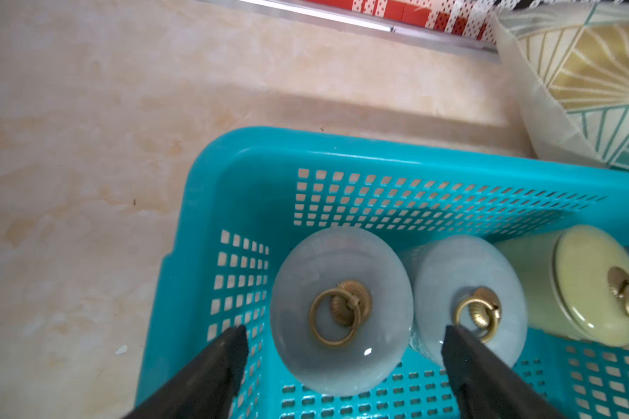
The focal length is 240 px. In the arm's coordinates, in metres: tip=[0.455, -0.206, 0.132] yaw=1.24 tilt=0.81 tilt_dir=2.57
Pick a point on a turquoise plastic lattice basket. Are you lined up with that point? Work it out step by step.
Turquoise plastic lattice basket: pixel (275, 184)
Going straight down, the gripper lands at: (332, 329)
Gap right in the image ≈ -0.034 m
Gap up in the image ≈ 0.076 m
Image right, in the arm's axes = (cos(yaw), sin(yaw)) = (cos(1.24), sin(1.24)) = (0.325, 0.946)
Image up, in the arm's axes = (-sin(yaw), cos(yaw)) = (-0.946, 0.325)
Move = gap right × image right + gap up × image up = -0.034 × (0.325, 0.946) + 0.076 × (-0.946, 0.325) = (-0.083, -0.007) m
Target = tip + move = (0.455, -0.206) + (-0.083, -0.007) = (0.372, -0.213) m
Length of the move = √((-0.083)² + (-0.007)²) = 0.083 m
Lined up (within 0.02 m)? 0.083 ≥ 0.02, so no
